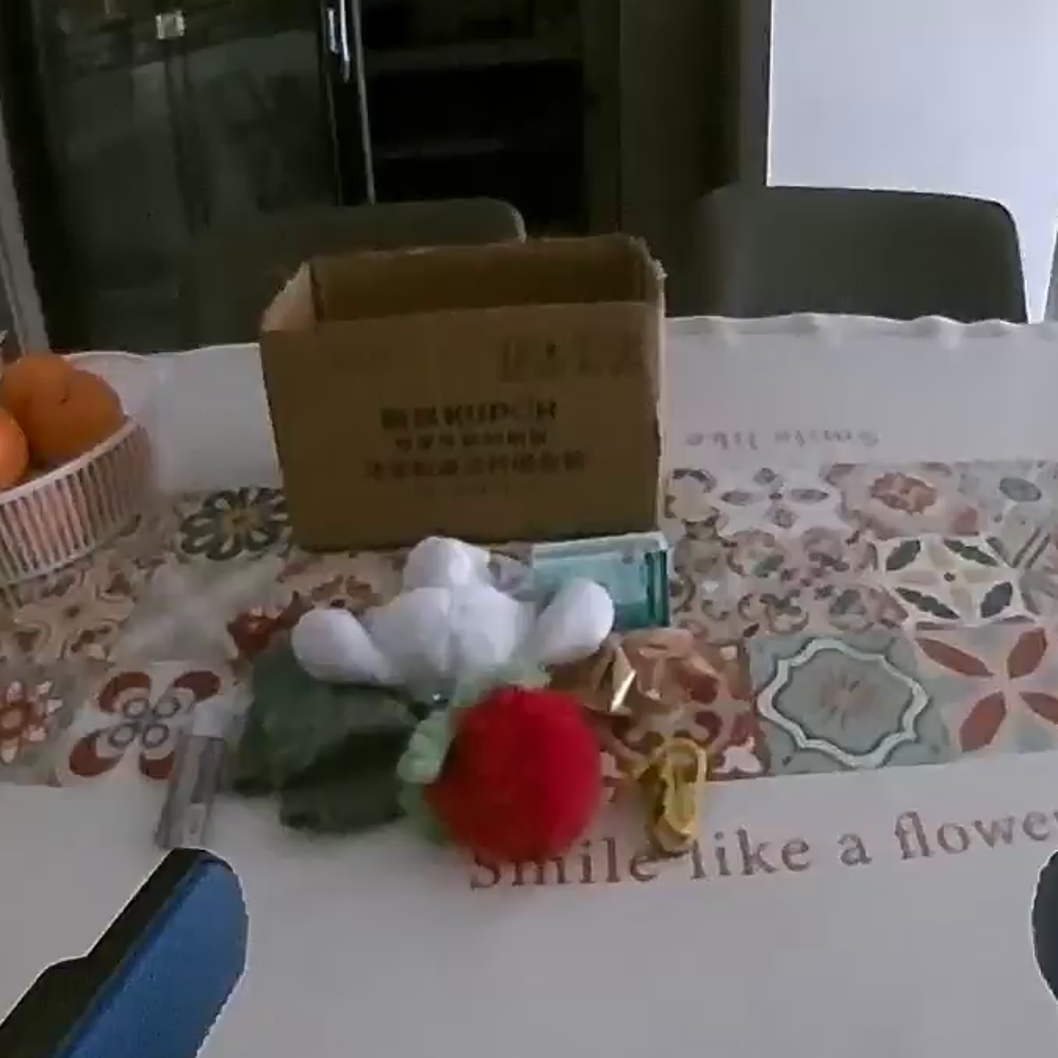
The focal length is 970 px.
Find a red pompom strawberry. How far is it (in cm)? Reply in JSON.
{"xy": [512, 770], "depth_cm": 37.5}
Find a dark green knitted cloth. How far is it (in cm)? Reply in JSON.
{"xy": [321, 744], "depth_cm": 41.3}
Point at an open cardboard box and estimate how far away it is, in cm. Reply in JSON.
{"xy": [470, 407], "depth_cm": 54.1}
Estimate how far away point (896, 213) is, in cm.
96.0
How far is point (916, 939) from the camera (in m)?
0.365
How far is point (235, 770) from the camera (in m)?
0.431
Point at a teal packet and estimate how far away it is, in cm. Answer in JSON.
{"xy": [611, 579], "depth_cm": 50.0}
